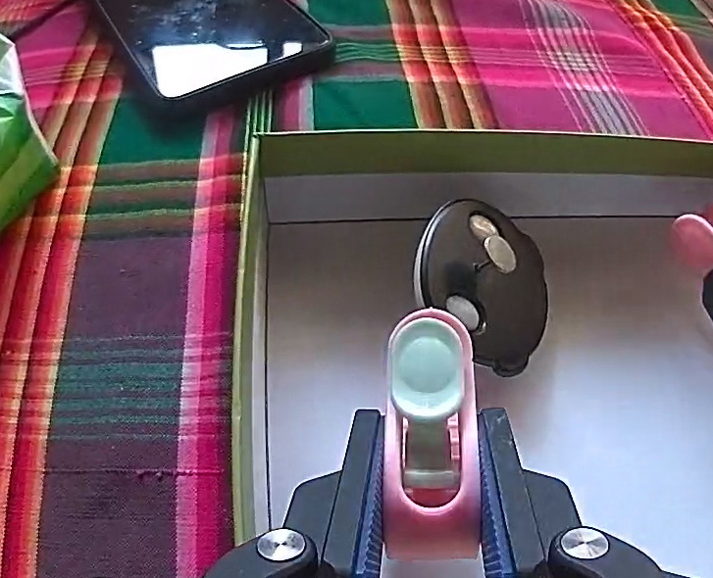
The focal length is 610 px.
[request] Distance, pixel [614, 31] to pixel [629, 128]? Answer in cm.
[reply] 7.6
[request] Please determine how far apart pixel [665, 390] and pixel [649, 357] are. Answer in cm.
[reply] 1.1
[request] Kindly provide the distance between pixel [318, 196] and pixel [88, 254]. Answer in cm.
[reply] 7.3
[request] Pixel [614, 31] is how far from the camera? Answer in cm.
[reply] 25.4
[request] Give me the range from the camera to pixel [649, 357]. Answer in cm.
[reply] 15.5
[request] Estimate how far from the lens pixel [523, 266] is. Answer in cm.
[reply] 14.7
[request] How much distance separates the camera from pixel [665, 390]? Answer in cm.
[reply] 14.9
